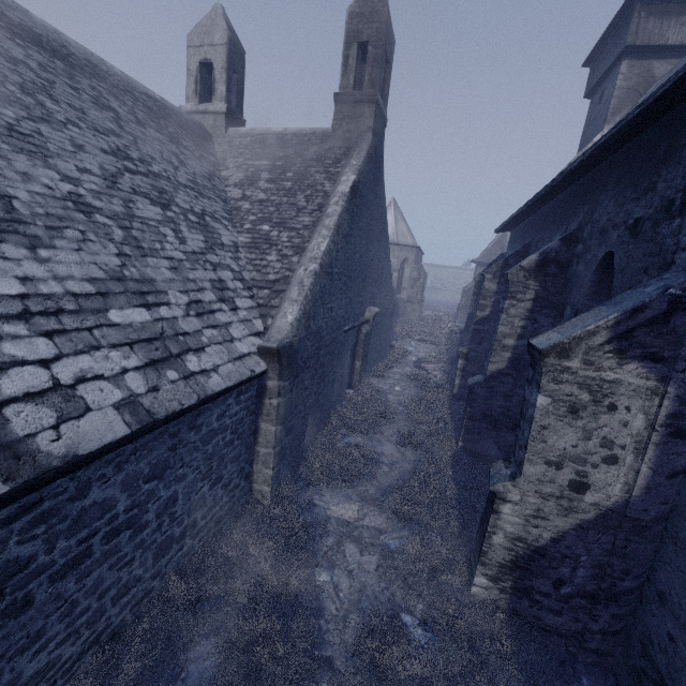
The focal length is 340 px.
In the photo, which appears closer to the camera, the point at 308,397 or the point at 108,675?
the point at 108,675

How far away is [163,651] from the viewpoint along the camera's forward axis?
398cm

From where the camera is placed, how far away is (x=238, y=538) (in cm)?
540

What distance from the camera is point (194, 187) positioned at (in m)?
8.16

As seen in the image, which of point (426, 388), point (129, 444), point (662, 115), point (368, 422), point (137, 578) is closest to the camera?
point (129, 444)

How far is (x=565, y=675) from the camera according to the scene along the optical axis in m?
4.28

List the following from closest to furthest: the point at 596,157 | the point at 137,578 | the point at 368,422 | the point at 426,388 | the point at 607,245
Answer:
the point at 137,578 < the point at 607,245 < the point at 596,157 < the point at 368,422 < the point at 426,388

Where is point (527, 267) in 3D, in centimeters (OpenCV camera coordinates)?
(415, -170, 770)

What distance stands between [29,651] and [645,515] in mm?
6242

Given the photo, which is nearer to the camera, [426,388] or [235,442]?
[235,442]

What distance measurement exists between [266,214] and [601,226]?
7.20 m

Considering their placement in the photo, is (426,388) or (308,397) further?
(426,388)

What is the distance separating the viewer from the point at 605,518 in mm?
4129

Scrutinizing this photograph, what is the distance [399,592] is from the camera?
5.07 metres

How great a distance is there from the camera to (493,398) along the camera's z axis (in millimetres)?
8367

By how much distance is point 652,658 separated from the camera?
375cm

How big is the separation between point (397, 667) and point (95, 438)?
4040mm

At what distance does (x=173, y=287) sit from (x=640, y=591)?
727 cm

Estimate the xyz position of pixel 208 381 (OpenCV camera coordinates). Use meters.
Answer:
(-1.76, 0.50, 4.49)

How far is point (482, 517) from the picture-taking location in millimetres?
5043

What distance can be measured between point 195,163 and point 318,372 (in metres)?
6.55

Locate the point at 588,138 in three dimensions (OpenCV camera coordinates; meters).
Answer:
(10.87, -9.02, 15.16)

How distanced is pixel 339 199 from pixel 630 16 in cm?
1454
